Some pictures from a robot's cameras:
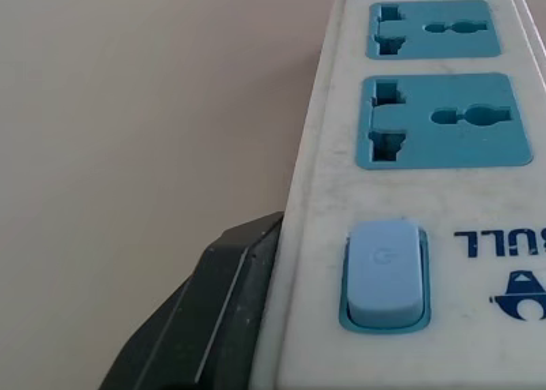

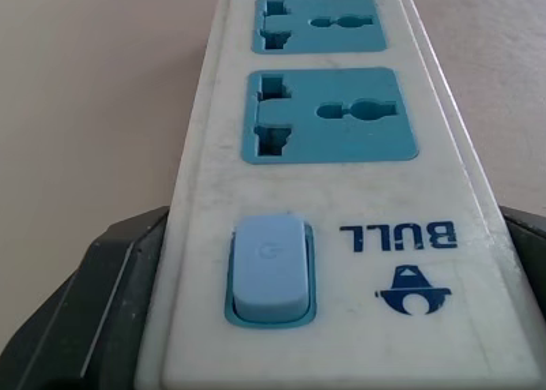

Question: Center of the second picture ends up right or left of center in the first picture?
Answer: Right

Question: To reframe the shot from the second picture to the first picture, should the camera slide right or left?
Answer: Left

